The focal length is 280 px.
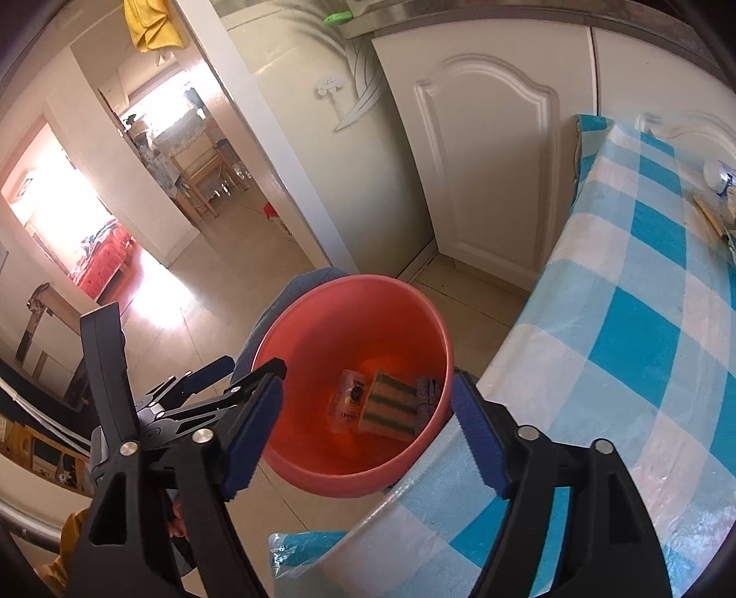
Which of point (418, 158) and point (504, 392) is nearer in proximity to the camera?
point (504, 392)

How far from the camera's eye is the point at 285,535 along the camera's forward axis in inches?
5.94

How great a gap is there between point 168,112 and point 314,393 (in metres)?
3.276

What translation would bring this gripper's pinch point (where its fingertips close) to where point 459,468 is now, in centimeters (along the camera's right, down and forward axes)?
(3.9, 3.8, -2.1)

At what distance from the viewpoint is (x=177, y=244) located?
1.974 m

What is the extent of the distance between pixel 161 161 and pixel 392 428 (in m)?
2.510

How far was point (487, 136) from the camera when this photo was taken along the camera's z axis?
1.352 ft

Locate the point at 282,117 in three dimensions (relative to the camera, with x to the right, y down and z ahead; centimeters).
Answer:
(-17.0, -36.4, 44.3)

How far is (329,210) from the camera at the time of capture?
2.038 feet

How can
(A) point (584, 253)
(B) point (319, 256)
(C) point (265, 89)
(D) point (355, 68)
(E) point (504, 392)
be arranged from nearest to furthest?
(E) point (504, 392) → (A) point (584, 253) → (C) point (265, 89) → (D) point (355, 68) → (B) point (319, 256)

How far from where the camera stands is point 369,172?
643mm

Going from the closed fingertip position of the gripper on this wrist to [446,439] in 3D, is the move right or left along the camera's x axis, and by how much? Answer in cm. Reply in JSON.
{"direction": "right", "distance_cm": 3.5}

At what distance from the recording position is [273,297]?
46.58 inches

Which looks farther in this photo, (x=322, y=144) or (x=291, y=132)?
(x=322, y=144)

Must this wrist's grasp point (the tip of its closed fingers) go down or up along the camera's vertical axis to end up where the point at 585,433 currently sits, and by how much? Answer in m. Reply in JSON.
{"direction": "down", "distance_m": 0.023}

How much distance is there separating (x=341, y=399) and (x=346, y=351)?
70 mm

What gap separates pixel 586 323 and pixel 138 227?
258.2 cm

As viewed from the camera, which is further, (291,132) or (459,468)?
(291,132)

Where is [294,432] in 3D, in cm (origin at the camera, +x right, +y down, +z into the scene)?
(-8.8, 14.8, 29.8)

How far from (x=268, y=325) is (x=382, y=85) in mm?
586

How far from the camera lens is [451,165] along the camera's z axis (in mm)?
538

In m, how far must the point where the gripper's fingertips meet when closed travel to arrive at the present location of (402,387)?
0.291

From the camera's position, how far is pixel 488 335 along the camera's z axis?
0.734 metres

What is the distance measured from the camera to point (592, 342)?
11.4cm

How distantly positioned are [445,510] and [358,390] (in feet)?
0.975

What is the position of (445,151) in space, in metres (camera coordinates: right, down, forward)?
(0.156, -0.319, 0.513)

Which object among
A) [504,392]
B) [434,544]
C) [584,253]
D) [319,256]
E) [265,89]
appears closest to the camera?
[434,544]
